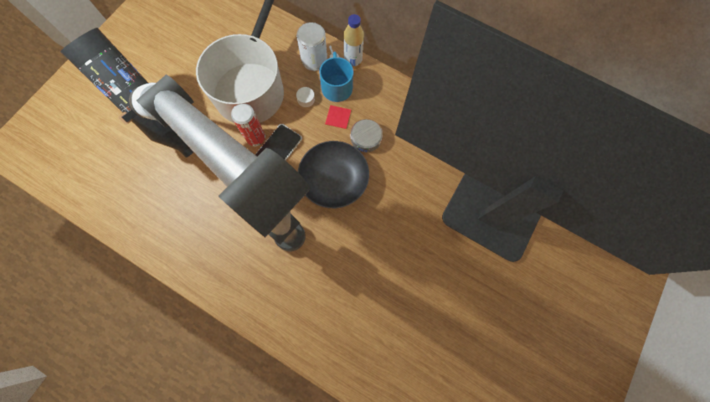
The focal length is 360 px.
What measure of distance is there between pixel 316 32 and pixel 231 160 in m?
0.701

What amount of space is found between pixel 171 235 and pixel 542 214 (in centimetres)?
87.4

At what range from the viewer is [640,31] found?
2.679 ft

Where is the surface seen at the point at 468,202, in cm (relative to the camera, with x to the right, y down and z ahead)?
(29.3, 0.3, 92.2)

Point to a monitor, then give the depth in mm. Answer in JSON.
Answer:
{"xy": [555, 151], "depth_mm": 571}

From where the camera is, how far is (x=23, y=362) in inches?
57.98

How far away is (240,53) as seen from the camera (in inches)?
38.43

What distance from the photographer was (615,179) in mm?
553

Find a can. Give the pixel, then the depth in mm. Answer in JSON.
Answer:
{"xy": [312, 45], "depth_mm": 921}

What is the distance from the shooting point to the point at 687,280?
0.835 meters

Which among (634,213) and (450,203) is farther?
(450,203)

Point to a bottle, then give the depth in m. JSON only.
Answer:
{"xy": [117, 82], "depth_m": 0.754}

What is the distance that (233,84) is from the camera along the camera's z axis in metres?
1.003

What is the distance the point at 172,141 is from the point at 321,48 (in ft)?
1.450

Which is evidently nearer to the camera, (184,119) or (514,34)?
(184,119)

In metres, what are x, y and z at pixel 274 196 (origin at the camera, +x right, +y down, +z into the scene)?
(-0.071, -0.004, 0.312)

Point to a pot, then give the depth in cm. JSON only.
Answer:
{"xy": [242, 72], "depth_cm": 101.3}

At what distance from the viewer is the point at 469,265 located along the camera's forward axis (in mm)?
888

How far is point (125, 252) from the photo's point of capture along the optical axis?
2.876ft

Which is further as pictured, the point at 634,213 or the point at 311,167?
the point at 311,167

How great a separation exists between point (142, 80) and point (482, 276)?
2.994 feet
